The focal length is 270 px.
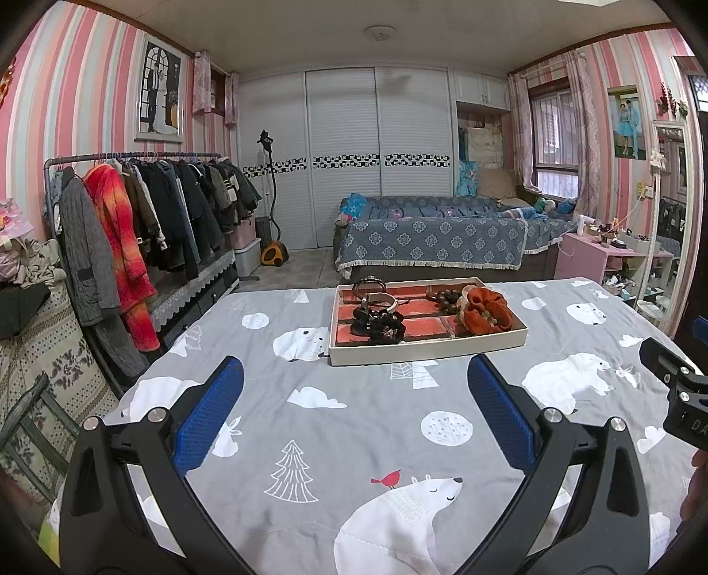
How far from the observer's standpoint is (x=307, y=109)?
10.113ft

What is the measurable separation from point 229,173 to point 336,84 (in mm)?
2012

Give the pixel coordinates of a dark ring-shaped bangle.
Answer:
[370, 280]

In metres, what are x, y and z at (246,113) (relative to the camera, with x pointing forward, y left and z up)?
(3.044, 1.479, 2.330)

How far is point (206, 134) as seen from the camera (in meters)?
2.504

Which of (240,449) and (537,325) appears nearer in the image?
(240,449)

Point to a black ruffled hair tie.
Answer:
(383, 327)

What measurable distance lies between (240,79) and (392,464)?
4276 mm

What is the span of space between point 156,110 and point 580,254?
3553mm

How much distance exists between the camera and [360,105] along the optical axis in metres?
3.073

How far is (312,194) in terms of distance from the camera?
3.536 m

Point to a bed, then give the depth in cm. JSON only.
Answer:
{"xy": [354, 425], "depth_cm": 29.7}

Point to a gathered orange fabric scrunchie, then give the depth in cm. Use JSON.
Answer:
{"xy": [487, 312], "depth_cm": 42.7}

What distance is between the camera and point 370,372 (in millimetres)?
389

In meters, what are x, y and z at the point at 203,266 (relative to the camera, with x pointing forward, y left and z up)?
(2.060, 1.264, 0.134)

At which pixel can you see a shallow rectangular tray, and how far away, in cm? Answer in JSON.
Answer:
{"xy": [425, 352], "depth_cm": 39.6}

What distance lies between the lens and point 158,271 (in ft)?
5.848

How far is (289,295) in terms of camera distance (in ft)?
2.126

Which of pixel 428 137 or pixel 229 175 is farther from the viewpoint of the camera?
pixel 428 137

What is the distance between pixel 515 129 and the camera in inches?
112.26

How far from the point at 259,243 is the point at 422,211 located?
6.600 ft
